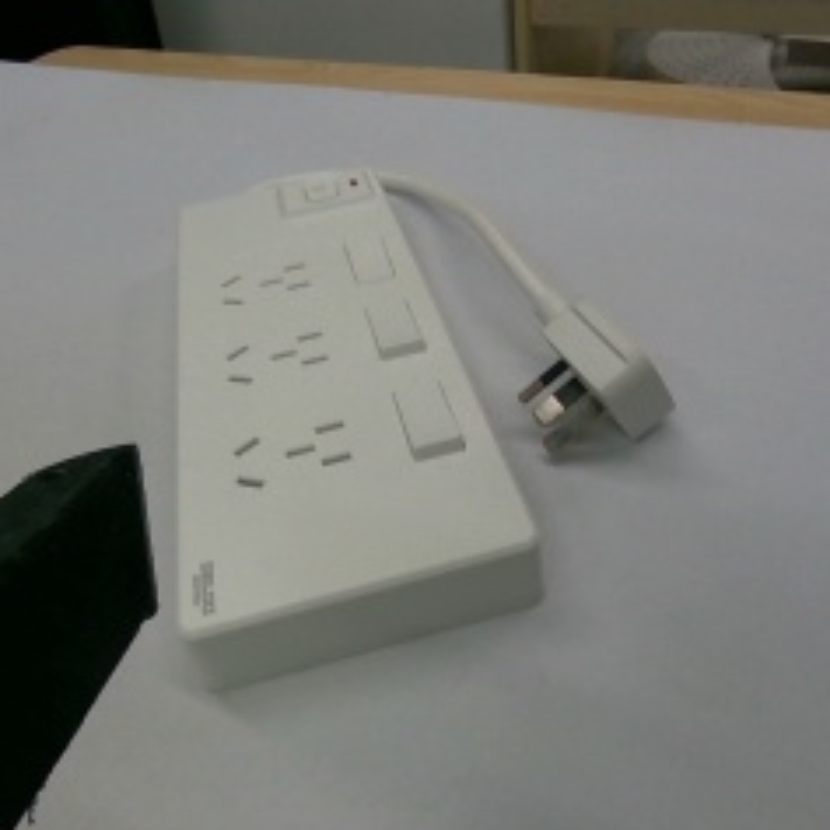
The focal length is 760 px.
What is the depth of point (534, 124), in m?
0.399
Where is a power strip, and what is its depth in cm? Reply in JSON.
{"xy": [362, 537], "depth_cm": 18.2}
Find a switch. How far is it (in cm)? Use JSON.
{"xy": [432, 432], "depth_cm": 20.3}
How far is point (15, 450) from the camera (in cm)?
25.6
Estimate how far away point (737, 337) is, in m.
0.257
